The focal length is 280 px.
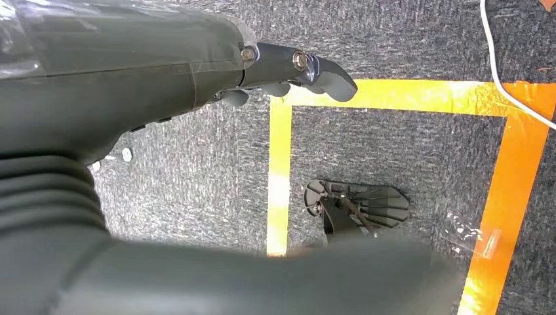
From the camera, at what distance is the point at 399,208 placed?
1.278ft
